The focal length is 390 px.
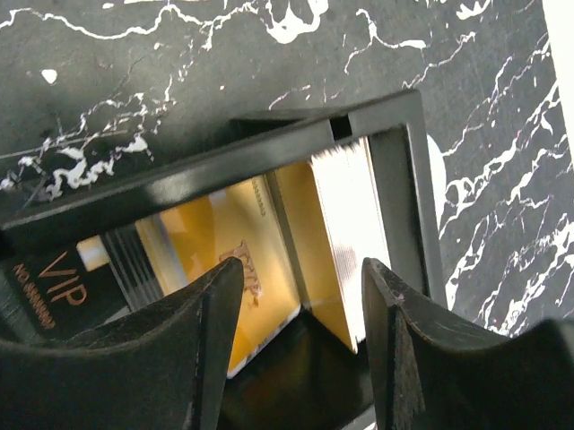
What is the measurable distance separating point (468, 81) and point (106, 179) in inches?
8.58

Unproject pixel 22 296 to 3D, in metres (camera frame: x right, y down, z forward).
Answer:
(-0.087, 0.027, 0.135)

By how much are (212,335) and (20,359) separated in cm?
6.2

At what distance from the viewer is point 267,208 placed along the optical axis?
177 mm

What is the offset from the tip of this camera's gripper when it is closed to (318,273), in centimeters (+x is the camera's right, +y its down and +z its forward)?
(0.9, 0.6, 1.9)

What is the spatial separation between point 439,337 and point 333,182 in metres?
0.083

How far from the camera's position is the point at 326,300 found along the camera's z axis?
17.2 cm

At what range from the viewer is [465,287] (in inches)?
11.18

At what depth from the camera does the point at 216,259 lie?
0.548 ft

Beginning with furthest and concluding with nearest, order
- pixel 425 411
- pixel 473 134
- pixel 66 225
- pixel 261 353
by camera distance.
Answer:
pixel 473 134 → pixel 261 353 → pixel 66 225 → pixel 425 411

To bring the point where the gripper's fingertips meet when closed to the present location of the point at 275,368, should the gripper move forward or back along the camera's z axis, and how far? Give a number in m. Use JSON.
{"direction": "forward", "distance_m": 0.026}

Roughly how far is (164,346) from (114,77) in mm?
123

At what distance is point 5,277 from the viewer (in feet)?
0.432

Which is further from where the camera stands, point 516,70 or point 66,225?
point 516,70

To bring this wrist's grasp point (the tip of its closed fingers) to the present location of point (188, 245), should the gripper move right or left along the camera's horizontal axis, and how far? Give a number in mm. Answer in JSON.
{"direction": "left", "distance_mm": 44}

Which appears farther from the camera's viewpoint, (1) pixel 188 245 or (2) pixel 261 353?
(2) pixel 261 353

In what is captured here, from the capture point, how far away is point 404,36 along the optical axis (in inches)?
8.38

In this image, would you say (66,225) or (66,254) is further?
(66,254)

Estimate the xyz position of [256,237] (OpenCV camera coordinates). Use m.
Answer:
(-0.013, 0.010, 0.176)

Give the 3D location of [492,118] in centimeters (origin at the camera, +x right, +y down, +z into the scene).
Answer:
(14.4, -6.7, 26.0)

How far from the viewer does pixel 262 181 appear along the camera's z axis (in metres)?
0.173

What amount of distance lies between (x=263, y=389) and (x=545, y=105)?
0.289m

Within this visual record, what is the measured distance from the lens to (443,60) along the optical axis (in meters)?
0.229

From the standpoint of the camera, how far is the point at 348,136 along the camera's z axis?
117 mm

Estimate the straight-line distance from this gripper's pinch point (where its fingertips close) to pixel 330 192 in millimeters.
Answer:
30

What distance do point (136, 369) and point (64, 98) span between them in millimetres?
127

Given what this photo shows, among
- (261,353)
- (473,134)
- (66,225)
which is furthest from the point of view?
(473,134)
